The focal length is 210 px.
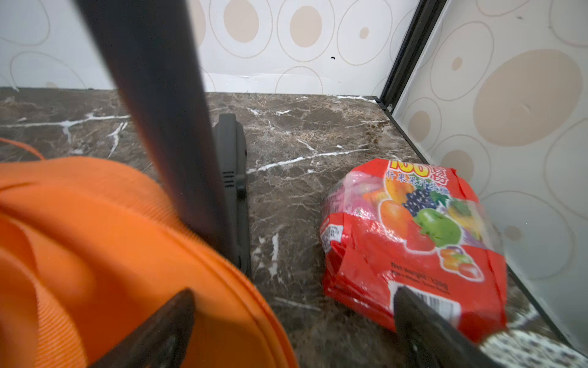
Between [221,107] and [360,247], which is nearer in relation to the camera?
[360,247]

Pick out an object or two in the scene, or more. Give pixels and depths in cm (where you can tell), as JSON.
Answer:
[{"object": "red candy packet", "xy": [410, 236], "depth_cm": 17.2}, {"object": "orange fabric", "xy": [95, 254]}]

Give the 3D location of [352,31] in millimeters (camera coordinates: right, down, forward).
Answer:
(110, -262, 382)

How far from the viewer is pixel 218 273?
0.253 ft

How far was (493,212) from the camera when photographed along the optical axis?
29.4cm

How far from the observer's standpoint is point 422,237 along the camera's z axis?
17.3 centimetres

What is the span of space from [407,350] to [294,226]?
0.143 meters

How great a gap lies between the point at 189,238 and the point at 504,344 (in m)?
0.181

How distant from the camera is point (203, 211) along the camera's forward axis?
7.8 centimetres

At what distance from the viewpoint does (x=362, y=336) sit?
0.532 feet

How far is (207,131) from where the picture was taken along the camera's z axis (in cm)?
6.5

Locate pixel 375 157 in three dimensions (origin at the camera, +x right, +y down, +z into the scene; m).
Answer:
(0.122, -0.034, 0.305)

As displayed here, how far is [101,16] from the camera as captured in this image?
41 mm

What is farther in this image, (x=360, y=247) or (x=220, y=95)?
(x=220, y=95)

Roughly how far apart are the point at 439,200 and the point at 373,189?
6.6cm

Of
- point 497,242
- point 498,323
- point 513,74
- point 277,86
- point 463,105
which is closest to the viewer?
point 498,323

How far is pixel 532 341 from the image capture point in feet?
0.394

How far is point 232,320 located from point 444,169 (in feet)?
0.820
